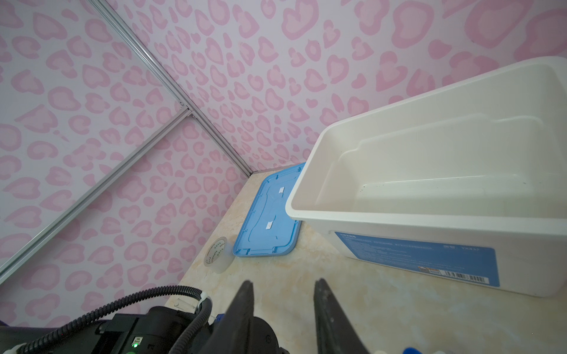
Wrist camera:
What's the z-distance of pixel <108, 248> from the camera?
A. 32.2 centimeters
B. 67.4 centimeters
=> B
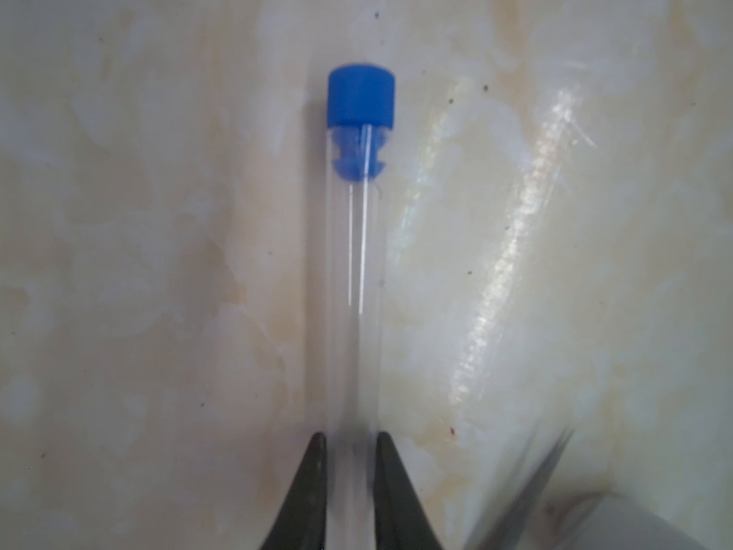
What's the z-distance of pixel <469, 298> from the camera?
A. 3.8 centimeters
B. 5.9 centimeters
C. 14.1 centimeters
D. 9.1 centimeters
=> D
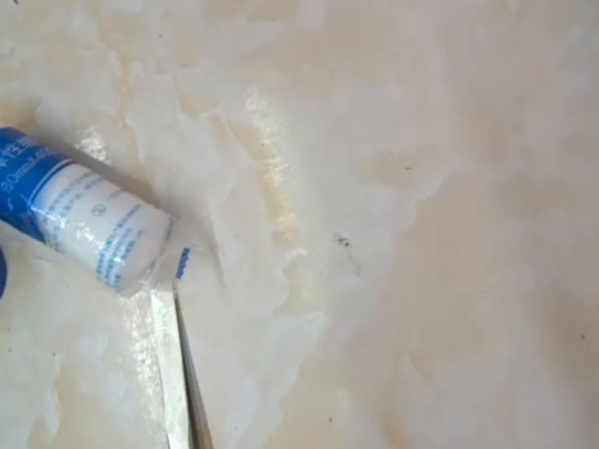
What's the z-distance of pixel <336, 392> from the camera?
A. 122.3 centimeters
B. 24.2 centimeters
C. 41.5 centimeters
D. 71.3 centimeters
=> B
